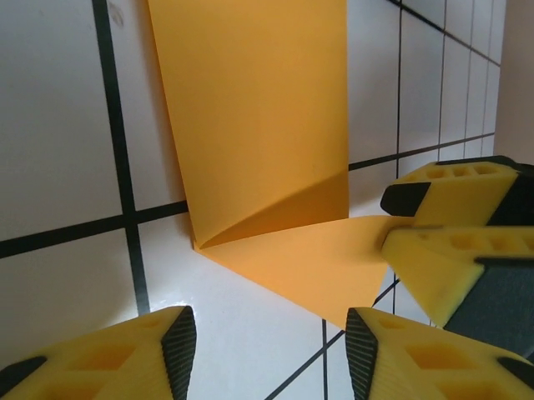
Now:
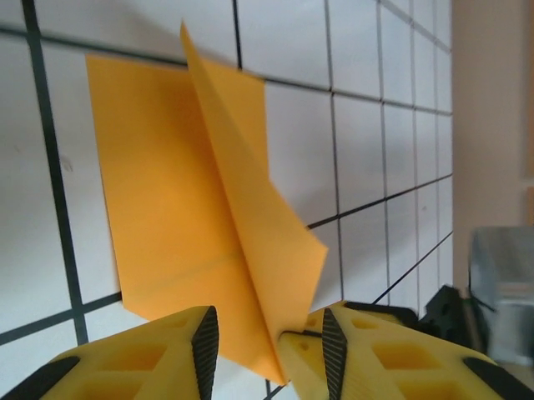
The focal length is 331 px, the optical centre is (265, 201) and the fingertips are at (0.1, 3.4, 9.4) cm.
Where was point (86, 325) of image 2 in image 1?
[139, 239]
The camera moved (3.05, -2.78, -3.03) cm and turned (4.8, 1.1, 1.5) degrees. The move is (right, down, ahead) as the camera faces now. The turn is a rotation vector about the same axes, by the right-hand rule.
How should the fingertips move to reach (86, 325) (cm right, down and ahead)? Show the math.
Same point in image 1: (139, 239)
Lens distortion: small
Corrected for the turn = (139, 239) rotated by (-4.8, -1.1, -1.5) degrees = (131, 271)
Disparity in y = 271 − 325 = -54 px
Pixels from centre = 271 − 201 = 70 px
Depth = (focal length × move down − pixels from centre × move ahead) / disparity = (331 × (-2.78) − 70 × (-3.03)) / (-54) = (-920.18 − (-212.1)) / (-54) = -708.08 / (-54) = 13.1 cm
Right of the camera = (x − centre x) × depth / focal length = (86 − 265) × 13.1 / 331 = -7.1 cm
Down from the camera = (y − centre y) × depth / focal length = (325 − 201) × 13.1 / 331 = 4.9 cm
From the fingertips = (right, down, depth) − fingertips = (-7.1, 4.9, 13.1) − (0.1, 3.4, 9.4) = (-7.2, 1.5, 3.7) cm
Between the fingers? no
